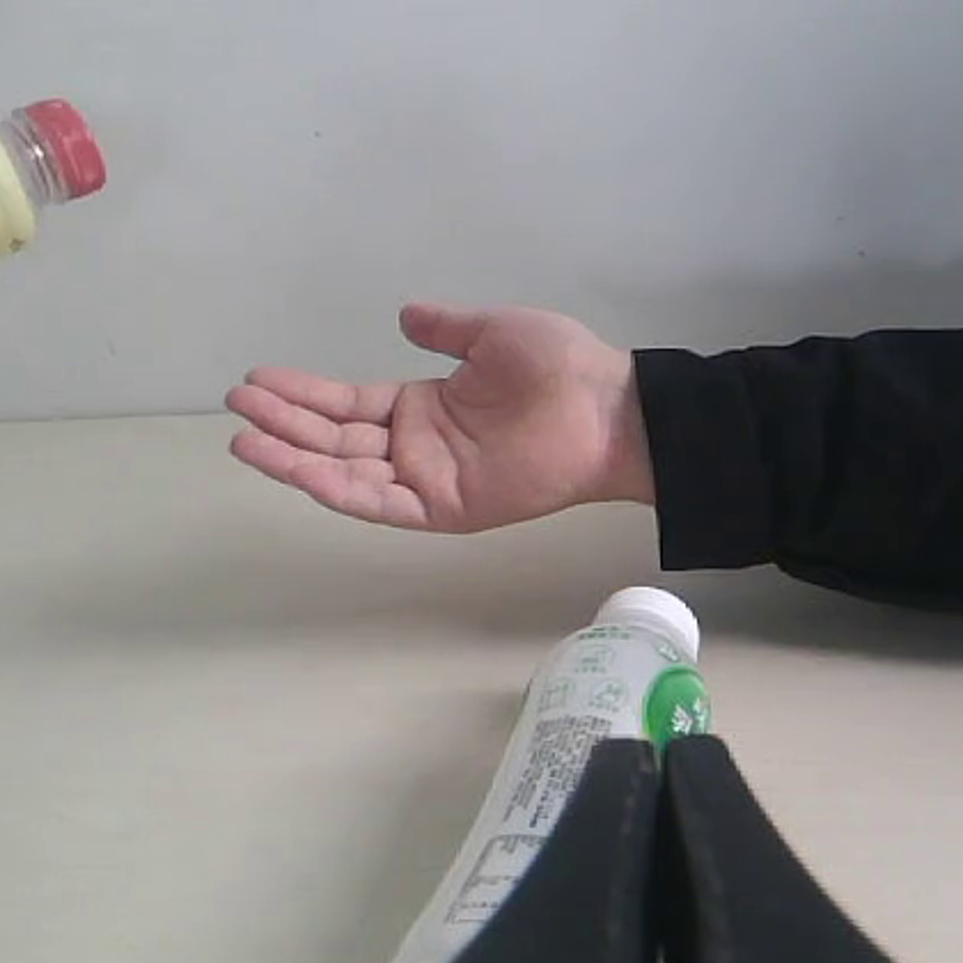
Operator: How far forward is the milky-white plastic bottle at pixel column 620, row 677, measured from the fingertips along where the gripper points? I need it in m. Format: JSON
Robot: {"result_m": 0.211}
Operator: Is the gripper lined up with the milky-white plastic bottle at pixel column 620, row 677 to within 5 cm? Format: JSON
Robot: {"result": false}
